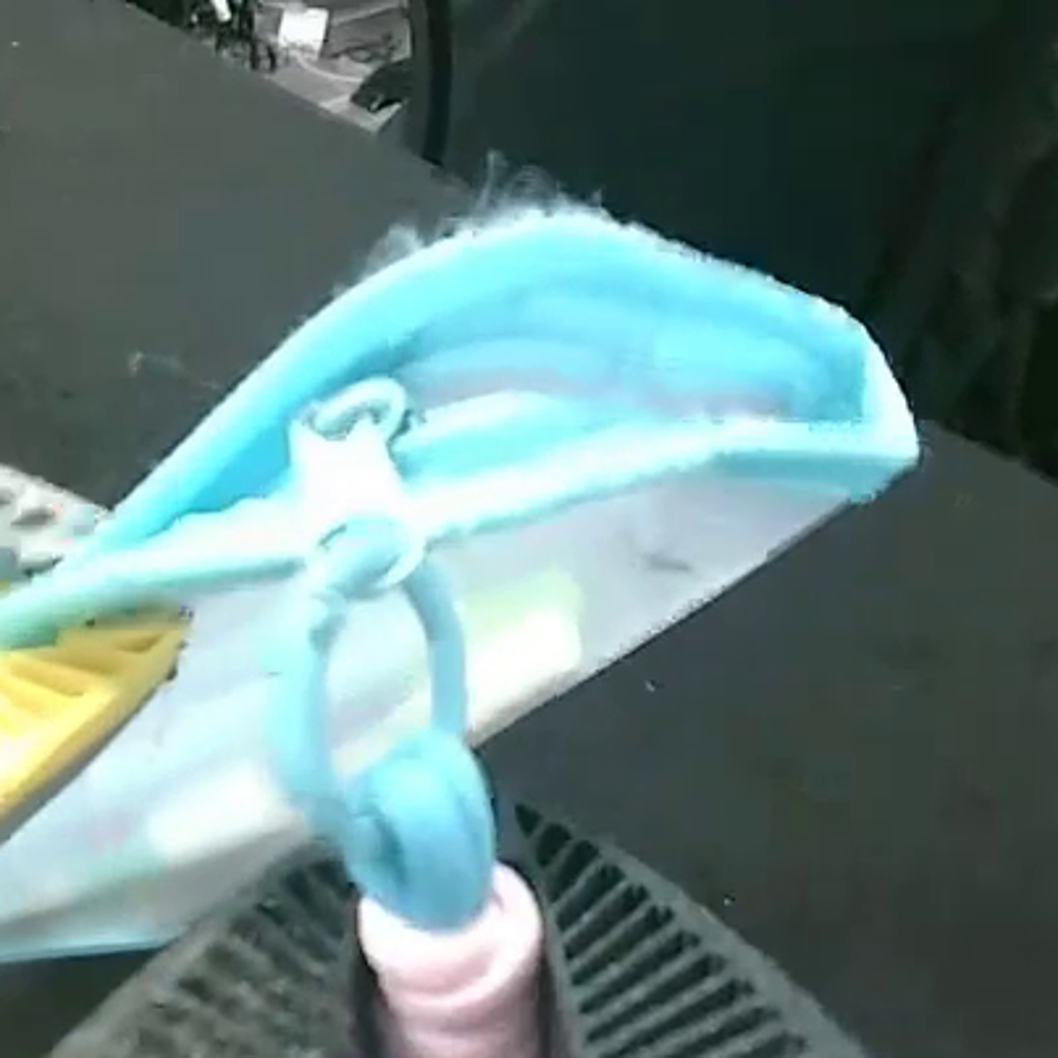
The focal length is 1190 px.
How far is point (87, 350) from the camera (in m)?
0.405
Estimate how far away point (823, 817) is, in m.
0.325
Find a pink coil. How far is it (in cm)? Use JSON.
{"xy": [460, 991], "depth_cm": 10.8}
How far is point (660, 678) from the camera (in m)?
0.348
